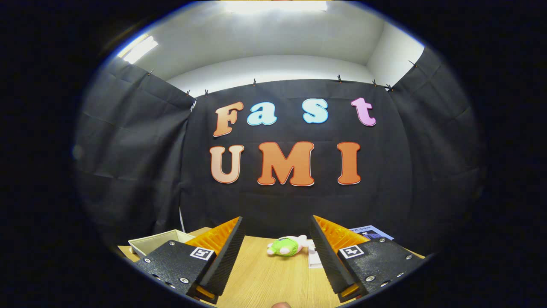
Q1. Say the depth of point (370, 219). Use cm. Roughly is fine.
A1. ~70 cm

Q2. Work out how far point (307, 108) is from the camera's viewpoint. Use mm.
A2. ~977 mm

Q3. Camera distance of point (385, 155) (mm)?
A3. ~789 mm

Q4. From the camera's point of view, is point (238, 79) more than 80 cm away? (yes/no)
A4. yes

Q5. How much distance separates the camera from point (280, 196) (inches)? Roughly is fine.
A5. ~34 in

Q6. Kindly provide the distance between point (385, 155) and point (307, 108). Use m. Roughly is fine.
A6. ~0.71 m

